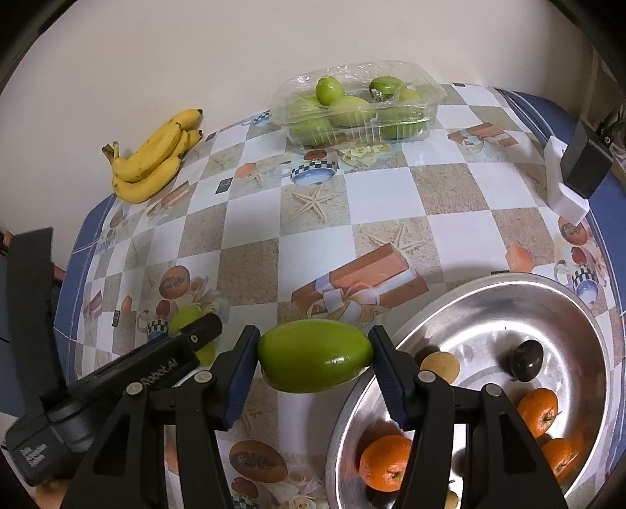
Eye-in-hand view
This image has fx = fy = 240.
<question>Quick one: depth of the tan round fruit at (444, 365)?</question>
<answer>about 12.6 cm</answer>
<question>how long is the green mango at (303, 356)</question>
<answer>about 5.1 cm</answer>
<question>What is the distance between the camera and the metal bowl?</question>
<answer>about 13.4 cm</answer>
